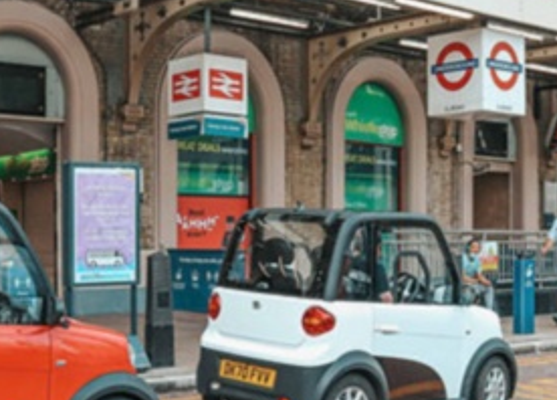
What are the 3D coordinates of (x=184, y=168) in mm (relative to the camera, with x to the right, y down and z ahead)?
(-1625, -537, 19069)

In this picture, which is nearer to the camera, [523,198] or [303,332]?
[303,332]

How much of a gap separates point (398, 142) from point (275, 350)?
15.5 meters

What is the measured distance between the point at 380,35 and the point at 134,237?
29.6 ft

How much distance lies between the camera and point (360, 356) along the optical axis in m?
7.89

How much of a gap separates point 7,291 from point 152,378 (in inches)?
188

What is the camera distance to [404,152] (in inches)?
913

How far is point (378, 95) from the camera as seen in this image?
74.3 ft

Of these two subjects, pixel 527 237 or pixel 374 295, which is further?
pixel 527 237

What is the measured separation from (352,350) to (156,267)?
3768 mm

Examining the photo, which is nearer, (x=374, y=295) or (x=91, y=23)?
(x=374, y=295)

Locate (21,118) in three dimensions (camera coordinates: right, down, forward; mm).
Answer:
(-3985, -1268, 16993)

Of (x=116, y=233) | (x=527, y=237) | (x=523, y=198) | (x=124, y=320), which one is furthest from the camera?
(x=523, y=198)

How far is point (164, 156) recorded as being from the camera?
722 inches

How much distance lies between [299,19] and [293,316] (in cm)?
1258

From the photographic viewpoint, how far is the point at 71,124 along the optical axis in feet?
57.0

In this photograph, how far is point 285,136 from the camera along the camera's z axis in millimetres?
20377

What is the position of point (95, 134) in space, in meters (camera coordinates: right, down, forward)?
(-2.91, -1.04, 17.53)

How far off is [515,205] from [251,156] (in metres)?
7.91

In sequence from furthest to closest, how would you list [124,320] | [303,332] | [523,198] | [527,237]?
[523,198]
[527,237]
[124,320]
[303,332]

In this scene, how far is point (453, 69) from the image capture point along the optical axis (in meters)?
18.7

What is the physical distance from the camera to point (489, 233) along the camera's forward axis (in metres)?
20.0

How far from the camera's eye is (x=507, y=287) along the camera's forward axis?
1975 centimetres
